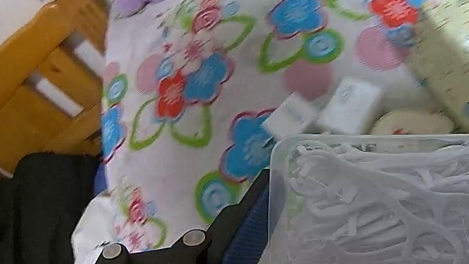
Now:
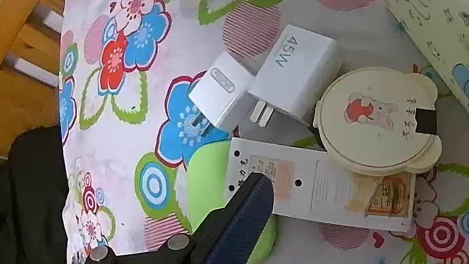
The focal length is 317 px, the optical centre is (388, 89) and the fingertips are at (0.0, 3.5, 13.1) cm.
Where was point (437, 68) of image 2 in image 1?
[452, 107]
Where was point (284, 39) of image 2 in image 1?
[343, 87]
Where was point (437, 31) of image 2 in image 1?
[455, 81]
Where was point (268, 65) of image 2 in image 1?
[331, 105]
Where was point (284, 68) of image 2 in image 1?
[345, 107]
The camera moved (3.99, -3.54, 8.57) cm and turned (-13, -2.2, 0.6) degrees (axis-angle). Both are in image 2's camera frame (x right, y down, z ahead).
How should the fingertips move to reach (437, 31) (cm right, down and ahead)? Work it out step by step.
In image 1: (455, 81)
Lens distortion: small
Corrected for the turn = (455, 81) rotated by (13, 2.2, -0.6) degrees = (470, 6)
Shift in x = 470 - 437 = 33 px
Pixels from centre = 470 - 388 = 82 px
Depth = (focal length * move right - pixels from centre * move ahead) / shift = (317 * 3.99 - 82 * 8.57) / 33 = (1264.83 - 702.74) / 33 = 562.09 / 33 = 17.0 cm
Right of the camera = (x - centre x) * depth / focal length = (437 - 388) * 17.0 / 317 = 2.6 cm
Down from the camera = (y - centre y) * depth / focal length = (31 - 89) * 17.0 / 317 = -3.1 cm
From the fingertips = (right, down, depth) - fingertips = (2.6, -3.1, 17.0) - (0.0, 3.5, 13.1) = (2.6, -6.6, 3.9) cm
Would closing now pinch that exact spot? no
